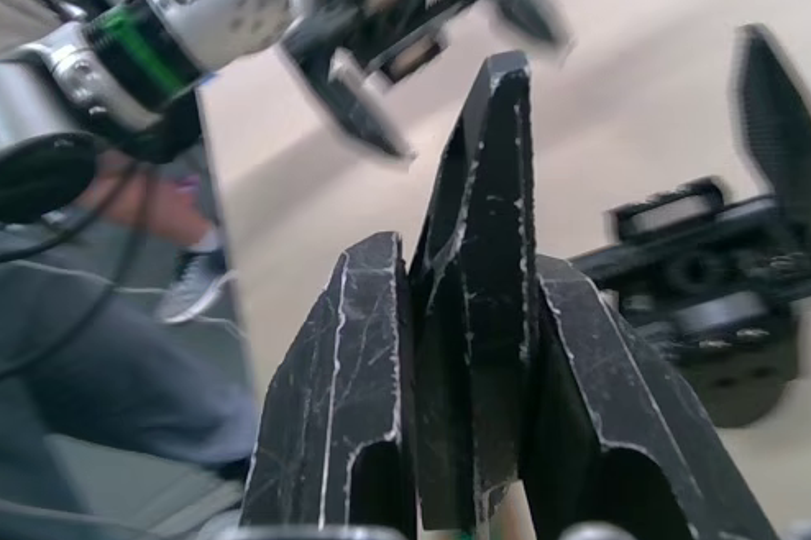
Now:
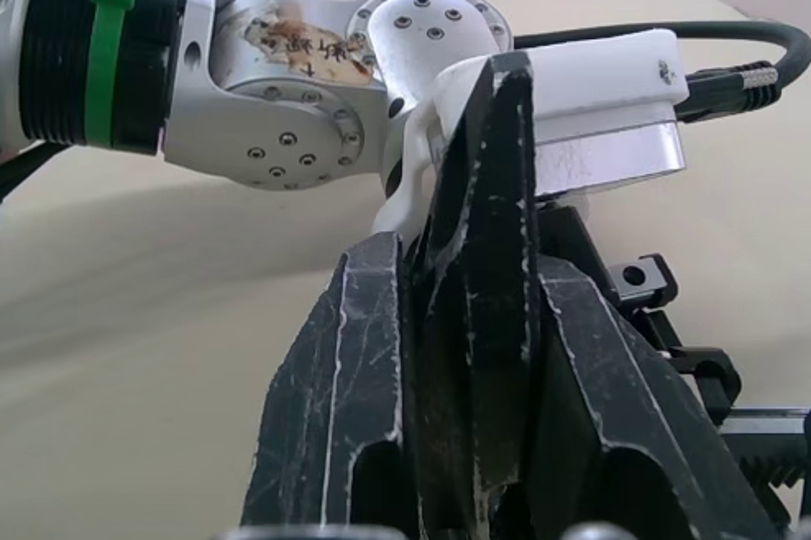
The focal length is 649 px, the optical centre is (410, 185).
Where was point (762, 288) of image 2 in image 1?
hidden
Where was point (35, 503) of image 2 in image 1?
hidden
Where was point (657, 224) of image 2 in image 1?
[689, 102]
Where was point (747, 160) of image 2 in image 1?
[752, 22]
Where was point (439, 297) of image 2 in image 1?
on the gripper
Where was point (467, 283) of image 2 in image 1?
on the gripper
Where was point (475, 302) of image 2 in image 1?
on the gripper
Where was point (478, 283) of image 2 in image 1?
on the gripper
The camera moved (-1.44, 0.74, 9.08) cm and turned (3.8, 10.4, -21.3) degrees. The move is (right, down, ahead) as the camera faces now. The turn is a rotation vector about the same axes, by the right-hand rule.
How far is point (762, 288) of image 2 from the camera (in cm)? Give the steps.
Same point in image 1: hidden, so can't triangulate
Estimated depth ≈ 22.1 cm
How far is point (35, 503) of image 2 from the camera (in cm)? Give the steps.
Same point in image 1: hidden, so can't triangulate
Estimated depth ≈ 17.2 cm
